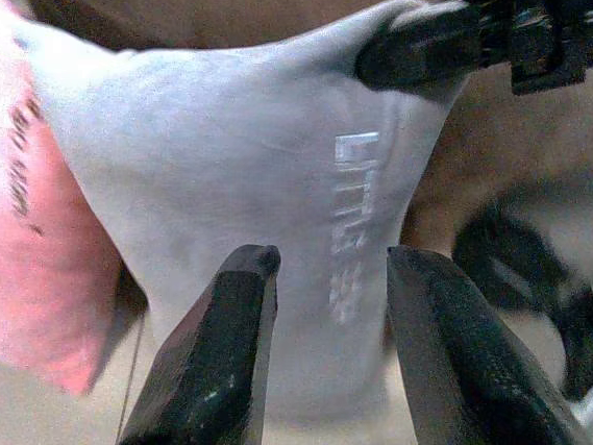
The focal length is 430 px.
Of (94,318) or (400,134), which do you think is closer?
(400,134)

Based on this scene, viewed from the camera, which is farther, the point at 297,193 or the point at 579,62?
the point at 297,193

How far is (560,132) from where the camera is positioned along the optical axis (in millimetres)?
323

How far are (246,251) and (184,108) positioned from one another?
156mm

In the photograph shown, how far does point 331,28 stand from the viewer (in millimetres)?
201

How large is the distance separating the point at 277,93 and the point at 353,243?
12.0 centimetres

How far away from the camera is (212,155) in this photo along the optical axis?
23.9 centimetres

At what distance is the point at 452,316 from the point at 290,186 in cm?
18.6

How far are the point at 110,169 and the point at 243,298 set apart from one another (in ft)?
0.710

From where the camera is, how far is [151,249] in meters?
0.301

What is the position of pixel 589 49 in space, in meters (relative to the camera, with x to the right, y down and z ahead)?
(0.104, -0.061, 0.148)

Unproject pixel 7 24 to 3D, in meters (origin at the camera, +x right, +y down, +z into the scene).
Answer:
(-0.229, -0.157, 0.334)

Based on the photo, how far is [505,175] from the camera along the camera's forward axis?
358 millimetres

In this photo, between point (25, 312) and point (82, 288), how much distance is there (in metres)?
0.052

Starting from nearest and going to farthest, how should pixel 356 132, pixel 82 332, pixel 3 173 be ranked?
pixel 356 132
pixel 3 173
pixel 82 332

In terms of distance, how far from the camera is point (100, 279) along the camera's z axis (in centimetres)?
42.3

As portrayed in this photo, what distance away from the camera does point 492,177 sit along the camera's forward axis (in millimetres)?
360

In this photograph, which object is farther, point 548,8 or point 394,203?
point 394,203

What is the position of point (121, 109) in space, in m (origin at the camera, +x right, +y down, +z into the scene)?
(-0.098, -0.063, 0.237)

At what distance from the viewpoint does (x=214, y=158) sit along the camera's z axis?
240mm

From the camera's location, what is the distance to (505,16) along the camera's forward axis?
0.540 ft

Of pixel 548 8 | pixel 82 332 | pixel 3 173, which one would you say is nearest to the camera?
pixel 548 8
